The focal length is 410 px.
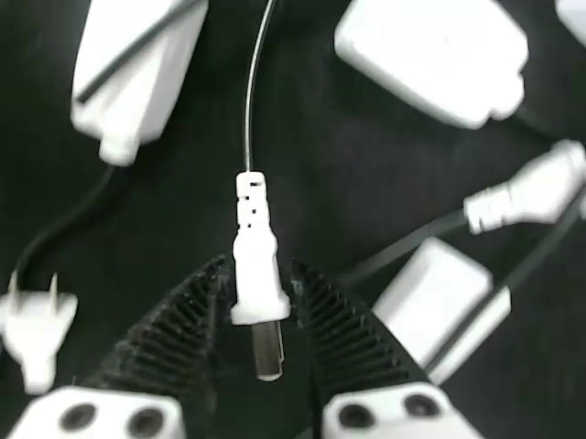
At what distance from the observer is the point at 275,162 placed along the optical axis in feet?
0.479

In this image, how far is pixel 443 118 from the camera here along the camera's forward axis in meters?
0.142

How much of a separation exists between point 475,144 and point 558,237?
0.050 meters

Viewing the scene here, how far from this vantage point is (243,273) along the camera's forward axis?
123 mm

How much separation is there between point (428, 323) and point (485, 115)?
7.1 cm

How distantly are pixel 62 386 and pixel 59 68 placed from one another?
0.124 m

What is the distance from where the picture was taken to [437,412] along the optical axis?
7.5cm

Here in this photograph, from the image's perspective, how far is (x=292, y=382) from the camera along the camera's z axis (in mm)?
172

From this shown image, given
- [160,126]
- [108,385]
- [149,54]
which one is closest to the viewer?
[108,385]

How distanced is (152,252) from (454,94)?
116 mm

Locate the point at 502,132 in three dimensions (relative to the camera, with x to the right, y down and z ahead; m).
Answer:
(0.074, -0.028, 0.145)

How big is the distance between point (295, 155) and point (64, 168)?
3.16 inches

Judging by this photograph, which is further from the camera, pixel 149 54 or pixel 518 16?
pixel 518 16

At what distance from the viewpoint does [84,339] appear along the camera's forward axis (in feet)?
0.540

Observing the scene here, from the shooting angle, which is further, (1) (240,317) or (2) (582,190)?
(2) (582,190)

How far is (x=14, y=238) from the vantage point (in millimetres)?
152

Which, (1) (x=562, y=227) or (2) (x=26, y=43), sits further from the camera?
(1) (x=562, y=227)

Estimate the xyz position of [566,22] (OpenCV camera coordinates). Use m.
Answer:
(0.091, -0.062, 0.135)

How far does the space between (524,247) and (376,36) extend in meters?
0.098

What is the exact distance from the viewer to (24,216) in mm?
150

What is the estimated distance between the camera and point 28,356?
0.159m

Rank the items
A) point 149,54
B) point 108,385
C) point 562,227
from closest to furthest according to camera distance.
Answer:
point 108,385
point 149,54
point 562,227

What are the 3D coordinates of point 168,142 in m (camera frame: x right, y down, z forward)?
(-0.041, -0.025, 0.143)
